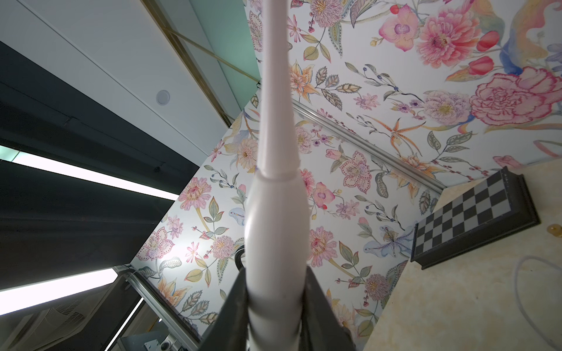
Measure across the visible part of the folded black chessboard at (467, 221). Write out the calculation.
Real size ≈ 14.5 cm
Edges: (458, 196), (478, 247)
Size in pixels = √((478 - 458)² + (247 - 196)²) = 55 px
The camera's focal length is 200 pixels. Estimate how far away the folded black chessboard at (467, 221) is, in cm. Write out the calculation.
Depth = focal length × real size / size in pixels = 200 × 14.5 / 55 = 52.7 cm
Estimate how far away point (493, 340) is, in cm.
35.2
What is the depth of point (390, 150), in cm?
82.5
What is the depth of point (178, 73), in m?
1.824
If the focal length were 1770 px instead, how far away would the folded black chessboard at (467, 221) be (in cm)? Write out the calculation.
Depth = focal length × real size / size in pixels = 1770 × 14.5 / 55 = 466.6 cm
